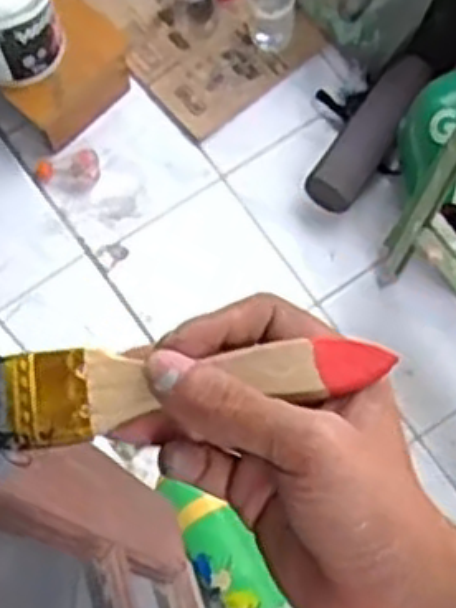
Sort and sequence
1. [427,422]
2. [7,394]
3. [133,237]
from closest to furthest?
[7,394] → [427,422] → [133,237]

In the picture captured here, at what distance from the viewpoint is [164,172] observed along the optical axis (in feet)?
6.49

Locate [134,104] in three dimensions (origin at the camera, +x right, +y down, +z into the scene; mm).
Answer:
(-168, -361, 2003)

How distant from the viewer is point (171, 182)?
77.66 inches

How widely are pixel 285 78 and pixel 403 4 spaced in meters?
0.25

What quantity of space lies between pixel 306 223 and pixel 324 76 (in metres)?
0.28

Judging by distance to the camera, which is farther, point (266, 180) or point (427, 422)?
point (266, 180)

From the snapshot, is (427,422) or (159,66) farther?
(159,66)

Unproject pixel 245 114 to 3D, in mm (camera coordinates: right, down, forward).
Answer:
(35, -347, 2005)

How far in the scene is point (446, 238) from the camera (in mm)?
1666

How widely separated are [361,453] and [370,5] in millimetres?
1726

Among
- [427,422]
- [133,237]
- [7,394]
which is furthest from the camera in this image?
[133,237]

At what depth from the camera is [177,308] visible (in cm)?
189.7

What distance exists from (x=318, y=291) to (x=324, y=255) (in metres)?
0.07

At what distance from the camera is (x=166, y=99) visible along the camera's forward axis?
2.01 m

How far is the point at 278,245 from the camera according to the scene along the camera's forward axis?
195.6 cm

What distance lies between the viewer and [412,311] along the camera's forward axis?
1.82m

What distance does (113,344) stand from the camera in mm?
1861

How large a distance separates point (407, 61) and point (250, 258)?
455 mm

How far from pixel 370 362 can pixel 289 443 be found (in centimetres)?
4.8

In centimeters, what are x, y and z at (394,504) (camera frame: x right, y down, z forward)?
(5.2, 6.3, 32.2)

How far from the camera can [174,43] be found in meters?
2.04
